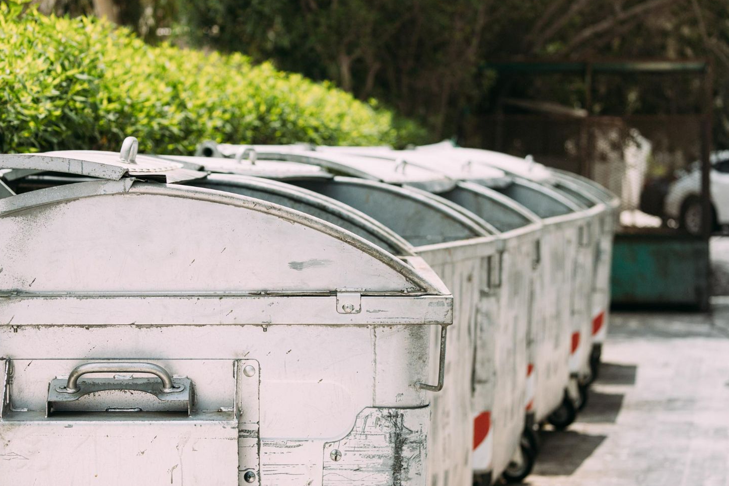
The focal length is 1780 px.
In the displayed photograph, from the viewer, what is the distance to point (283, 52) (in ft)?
72.9

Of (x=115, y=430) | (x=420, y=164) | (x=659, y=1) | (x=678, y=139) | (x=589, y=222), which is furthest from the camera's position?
(x=659, y=1)

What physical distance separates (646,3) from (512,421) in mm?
17609

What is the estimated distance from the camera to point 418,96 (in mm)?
24444

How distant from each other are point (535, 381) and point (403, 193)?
8.13 feet

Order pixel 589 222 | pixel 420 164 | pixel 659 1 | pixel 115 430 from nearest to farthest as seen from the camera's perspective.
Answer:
pixel 115 430
pixel 420 164
pixel 589 222
pixel 659 1

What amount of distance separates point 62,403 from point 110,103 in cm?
399

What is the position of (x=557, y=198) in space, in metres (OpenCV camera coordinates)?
(1.29, -0.30, 11.89)

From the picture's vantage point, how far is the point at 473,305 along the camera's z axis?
24.9 feet

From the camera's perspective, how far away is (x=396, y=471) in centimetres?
495

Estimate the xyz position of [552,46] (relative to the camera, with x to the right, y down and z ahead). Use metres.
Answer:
(3.07, -3.20, 29.05)

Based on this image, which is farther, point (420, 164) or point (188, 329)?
point (420, 164)

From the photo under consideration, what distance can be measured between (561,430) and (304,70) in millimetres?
11066

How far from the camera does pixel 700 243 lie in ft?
66.6

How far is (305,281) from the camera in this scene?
486 cm

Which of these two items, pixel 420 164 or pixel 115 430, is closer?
pixel 115 430

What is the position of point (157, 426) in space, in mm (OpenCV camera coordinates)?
(-547, 486, 4706)

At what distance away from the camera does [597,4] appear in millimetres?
26656

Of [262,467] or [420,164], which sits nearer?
[262,467]

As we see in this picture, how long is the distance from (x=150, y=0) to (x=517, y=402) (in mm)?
17006

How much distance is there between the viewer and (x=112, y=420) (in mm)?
4702

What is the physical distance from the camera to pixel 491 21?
2543cm

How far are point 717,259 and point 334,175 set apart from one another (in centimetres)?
2288
